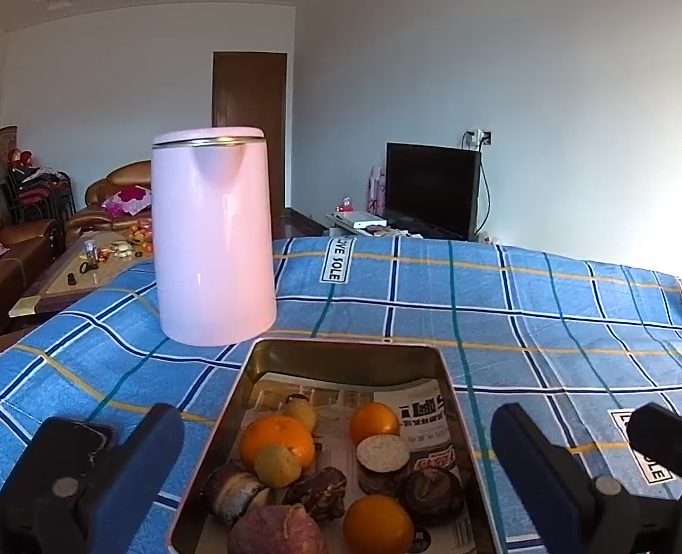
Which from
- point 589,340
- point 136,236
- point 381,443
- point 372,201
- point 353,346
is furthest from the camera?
point 372,201

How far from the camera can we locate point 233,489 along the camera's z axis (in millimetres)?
167

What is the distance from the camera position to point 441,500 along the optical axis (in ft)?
0.568

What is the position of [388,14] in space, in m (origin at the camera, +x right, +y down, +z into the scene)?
(0.347, -1.922, 2.231)

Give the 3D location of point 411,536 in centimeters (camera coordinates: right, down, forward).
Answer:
(3.7, 13.1, 15.5)

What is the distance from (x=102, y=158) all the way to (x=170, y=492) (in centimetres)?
427.3

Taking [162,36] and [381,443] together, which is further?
[162,36]

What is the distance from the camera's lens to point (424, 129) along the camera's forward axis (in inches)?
84.52

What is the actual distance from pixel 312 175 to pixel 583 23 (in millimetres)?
3128

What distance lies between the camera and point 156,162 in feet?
1.044

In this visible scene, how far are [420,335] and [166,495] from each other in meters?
0.297

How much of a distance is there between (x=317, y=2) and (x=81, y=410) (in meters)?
4.225

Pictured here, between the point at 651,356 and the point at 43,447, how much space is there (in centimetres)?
63.6

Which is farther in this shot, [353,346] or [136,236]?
[136,236]

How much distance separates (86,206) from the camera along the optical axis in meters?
3.252

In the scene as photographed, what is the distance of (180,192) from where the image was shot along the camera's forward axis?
0.319m

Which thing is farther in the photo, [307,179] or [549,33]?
[307,179]

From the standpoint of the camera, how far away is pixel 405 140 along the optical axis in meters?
2.339

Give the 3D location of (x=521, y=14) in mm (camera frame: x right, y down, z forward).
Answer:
(855, -1261, 1301)

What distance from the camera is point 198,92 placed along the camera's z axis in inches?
143.36

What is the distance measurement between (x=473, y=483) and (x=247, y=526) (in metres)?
0.118

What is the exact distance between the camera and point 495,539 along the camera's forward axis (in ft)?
0.419

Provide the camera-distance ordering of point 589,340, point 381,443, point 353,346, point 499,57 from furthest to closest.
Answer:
point 499,57, point 589,340, point 353,346, point 381,443
